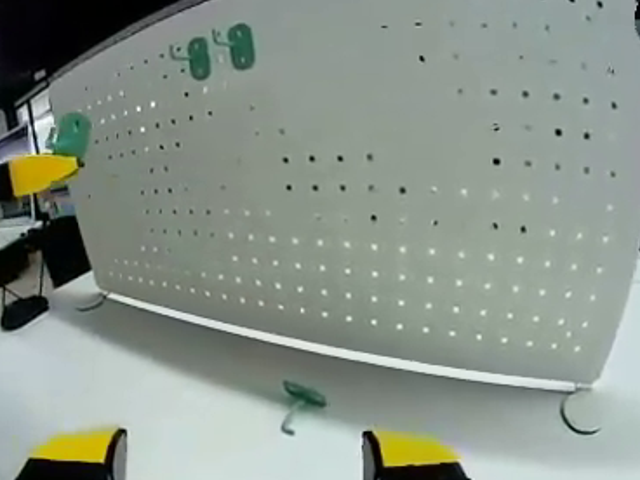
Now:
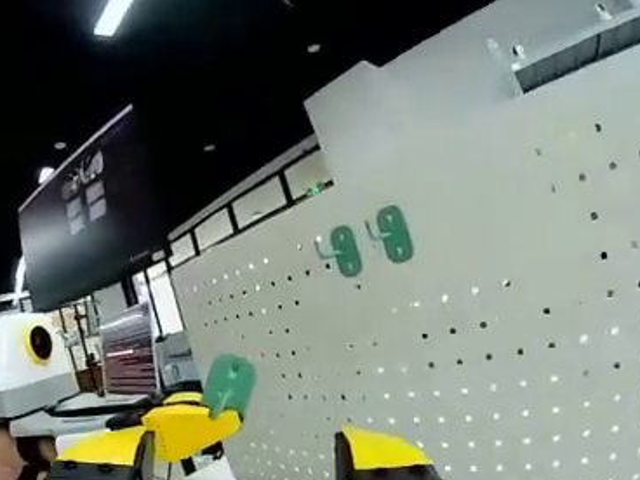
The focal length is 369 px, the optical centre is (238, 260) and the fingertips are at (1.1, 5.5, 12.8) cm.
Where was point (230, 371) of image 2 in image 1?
[74, 126]
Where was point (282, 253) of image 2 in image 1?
[145, 58]
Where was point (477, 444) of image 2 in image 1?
[327, 268]
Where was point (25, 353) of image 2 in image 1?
out of view
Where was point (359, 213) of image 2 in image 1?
[215, 27]
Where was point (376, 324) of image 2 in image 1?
[218, 123]
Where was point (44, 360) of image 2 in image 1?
out of view
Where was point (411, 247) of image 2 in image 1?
[253, 57]
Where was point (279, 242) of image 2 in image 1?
[144, 49]
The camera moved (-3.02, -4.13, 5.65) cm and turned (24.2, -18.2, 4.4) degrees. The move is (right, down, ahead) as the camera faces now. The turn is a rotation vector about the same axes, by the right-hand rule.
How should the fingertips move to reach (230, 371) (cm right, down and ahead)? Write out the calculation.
Match in image 1: (74, 126)
Lens distortion: too large to triangulate
Depth ~ 18.6 cm
Right of the camera ~ -0.4 cm
Down from the camera ~ 5.8 cm
Offset = (right, down, depth) - fingertips = (-0.4, 5.8, 18.6) - (1.1, 5.5, 12.8) = (-1.5, 0.3, 5.8) cm
Would the fingertips close on that exact spot? no
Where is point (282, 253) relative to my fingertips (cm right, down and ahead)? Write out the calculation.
Match in image 1: (145, 58)
Lens distortion: too large to triangulate
Depth ~ 37.4 cm
Right of the camera = (x - centre x) * depth / focal length = (282 - 238) * 37.4 / 369 = 4.5 cm
Down from the camera = (y - centre y) * depth / focal length = (253 - 260) * 37.4 / 369 = -0.7 cm
Offset = (right, down, depth) - fingertips = (4.5, -0.7, 37.4) - (1.1, 5.5, 12.8) = (3.4, -6.2, 24.6) cm
Would the fingertips close on that exact spot? no
